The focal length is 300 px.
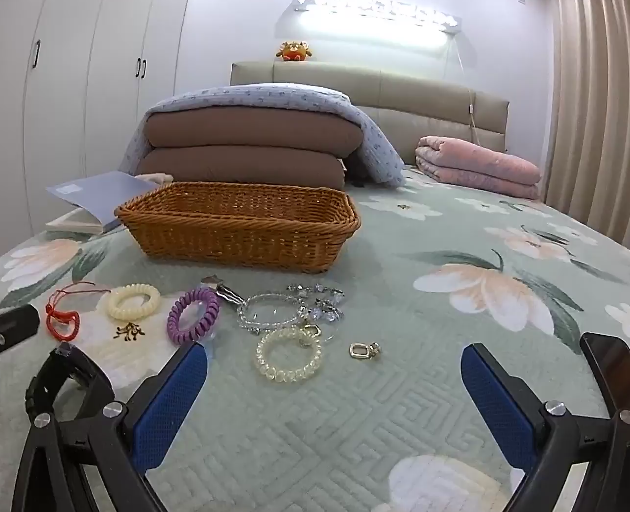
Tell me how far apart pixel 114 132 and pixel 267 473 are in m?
1.790

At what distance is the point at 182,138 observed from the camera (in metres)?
0.741

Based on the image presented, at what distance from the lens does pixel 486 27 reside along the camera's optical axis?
4.844 feet

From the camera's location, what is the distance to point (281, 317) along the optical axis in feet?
0.827

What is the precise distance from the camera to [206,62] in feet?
5.721

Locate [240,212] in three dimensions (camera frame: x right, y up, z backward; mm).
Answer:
(-115, 66, -449)

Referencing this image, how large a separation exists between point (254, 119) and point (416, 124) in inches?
51.56

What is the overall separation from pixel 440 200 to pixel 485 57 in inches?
68.20

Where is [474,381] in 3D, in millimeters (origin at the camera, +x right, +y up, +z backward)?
(57, -46, -91)

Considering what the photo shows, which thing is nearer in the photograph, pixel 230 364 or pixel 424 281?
pixel 230 364

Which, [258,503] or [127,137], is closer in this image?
[258,503]

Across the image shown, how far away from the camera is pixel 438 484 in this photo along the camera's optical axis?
0.115 metres

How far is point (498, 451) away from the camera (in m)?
0.127

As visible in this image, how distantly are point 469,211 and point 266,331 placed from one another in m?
0.698

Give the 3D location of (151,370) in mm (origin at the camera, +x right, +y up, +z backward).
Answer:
(-116, -79, -178)

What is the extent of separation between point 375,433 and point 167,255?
0.957 feet

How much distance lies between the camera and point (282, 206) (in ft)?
1.480

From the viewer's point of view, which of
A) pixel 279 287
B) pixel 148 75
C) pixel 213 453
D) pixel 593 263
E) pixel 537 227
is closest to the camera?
pixel 213 453

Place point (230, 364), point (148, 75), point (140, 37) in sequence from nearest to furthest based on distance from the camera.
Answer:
point (230, 364) < point (140, 37) < point (148, 75)

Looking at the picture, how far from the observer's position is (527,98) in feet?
5.427

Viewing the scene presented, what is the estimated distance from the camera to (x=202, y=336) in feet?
0.719

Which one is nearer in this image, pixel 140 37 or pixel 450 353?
pixel 450 353

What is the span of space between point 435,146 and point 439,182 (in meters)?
0.204
